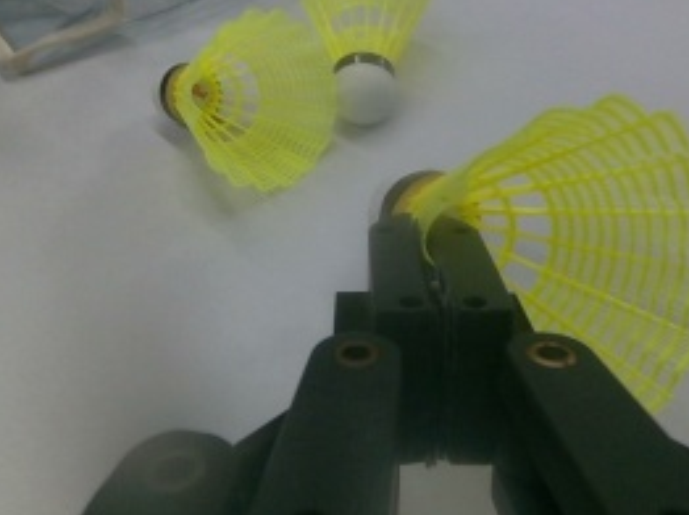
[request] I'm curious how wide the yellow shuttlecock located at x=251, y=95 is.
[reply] My estimate is 6.3 cm.
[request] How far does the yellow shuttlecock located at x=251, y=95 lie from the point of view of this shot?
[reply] Roughly 23.6 cm from the viewpoint.
